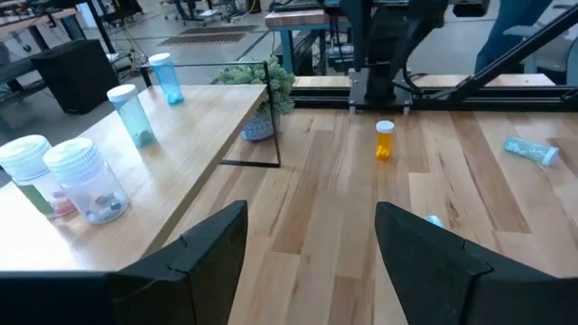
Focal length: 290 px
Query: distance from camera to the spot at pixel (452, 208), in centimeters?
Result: 38.5 cm.
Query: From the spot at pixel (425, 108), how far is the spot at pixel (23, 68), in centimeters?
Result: 366.3 cm.
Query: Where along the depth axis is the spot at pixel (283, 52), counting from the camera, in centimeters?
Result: 169.4 cm.
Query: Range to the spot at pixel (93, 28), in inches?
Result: 149.8 in.
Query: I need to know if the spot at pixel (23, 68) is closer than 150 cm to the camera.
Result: No.
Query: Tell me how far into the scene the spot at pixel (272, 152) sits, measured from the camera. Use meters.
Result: 0.536 m.
